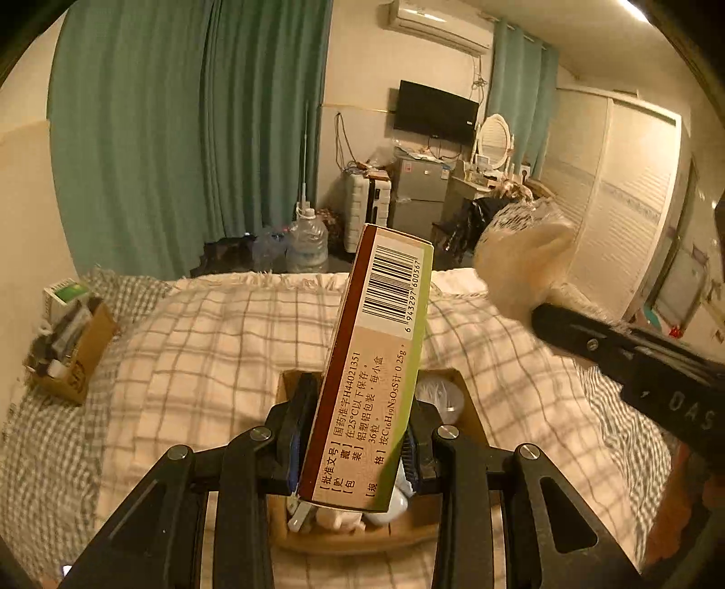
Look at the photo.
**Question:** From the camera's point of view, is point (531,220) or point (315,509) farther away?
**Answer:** Point (315,509).

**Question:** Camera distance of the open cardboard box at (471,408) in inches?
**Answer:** 11.1 inches.

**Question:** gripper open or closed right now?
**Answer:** Closed on an item

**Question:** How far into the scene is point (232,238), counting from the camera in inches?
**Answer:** 85.3 inches.

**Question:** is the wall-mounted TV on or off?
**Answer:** The TV looks off, with a dark screen.

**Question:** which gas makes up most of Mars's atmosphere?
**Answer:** Carbon dioxide

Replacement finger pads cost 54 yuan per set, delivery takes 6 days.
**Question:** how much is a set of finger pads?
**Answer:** 54 yuan

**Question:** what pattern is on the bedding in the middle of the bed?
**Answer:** It has a checked pattern of dark lines on a pale cream background.

